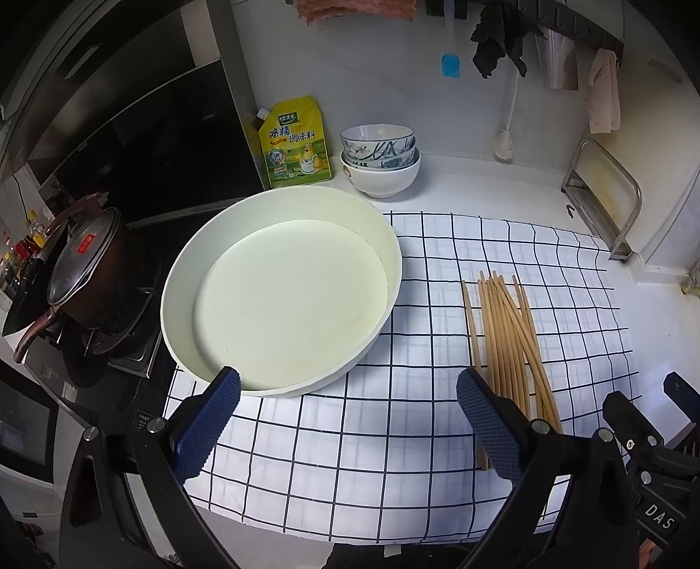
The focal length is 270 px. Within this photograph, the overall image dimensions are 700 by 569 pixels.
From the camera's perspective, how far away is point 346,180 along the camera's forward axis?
492mm

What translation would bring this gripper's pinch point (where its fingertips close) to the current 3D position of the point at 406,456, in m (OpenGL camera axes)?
(0.057, -0.128, -0.097)

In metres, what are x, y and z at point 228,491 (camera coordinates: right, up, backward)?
(-0.132, -0.216, -0.211)

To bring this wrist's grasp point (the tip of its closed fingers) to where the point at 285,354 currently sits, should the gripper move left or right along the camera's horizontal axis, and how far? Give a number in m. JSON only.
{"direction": "left", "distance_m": 0.069}

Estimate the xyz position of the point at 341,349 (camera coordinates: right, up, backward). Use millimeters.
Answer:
(-8, -58, -277)

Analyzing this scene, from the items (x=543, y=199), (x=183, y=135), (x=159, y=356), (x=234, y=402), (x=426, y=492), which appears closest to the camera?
(x=234, y=402)

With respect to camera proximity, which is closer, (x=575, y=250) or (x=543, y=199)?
(x=575, y=250)

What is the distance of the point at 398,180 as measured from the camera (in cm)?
39.0

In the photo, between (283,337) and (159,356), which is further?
(159,356)

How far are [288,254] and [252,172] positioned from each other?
0.21 m

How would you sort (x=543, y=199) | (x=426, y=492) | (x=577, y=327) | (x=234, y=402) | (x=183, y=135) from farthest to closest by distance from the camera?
(x=543, y=199)
(x=183, y=135)
(x=577, y=327)
(x=426, y=492)
(x=234, y=402)

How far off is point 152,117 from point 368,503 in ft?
2.17

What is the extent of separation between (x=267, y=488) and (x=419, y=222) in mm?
404

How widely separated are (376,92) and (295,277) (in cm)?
35.4

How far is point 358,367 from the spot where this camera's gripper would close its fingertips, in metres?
0.17

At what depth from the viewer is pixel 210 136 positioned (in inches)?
14.48

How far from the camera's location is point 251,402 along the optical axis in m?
0.27

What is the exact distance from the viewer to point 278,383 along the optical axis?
260 millimetres

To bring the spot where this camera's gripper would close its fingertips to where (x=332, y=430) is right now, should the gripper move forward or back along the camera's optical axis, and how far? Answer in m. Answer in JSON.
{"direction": "forward", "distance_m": 0.121}

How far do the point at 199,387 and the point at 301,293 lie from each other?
0.581 ft

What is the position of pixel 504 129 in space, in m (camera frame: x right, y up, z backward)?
(0.300, 0.319, -0.383)

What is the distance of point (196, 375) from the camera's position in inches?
8.31

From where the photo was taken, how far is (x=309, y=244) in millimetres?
367

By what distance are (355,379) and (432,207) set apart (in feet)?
1.03

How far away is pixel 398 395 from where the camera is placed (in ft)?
0.87

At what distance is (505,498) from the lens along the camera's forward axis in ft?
0.59
